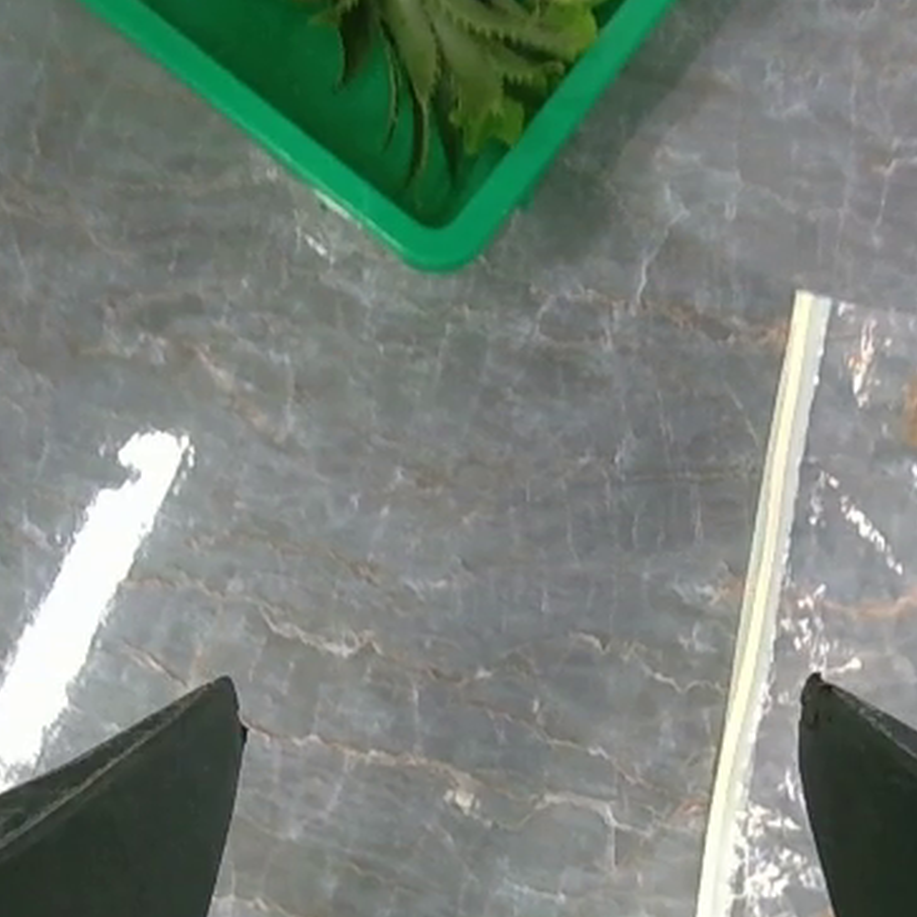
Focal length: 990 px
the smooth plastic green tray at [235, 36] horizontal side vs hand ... left
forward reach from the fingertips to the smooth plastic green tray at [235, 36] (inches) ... 12.2
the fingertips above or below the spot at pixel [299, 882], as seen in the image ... above
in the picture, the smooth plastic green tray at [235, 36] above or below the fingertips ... above
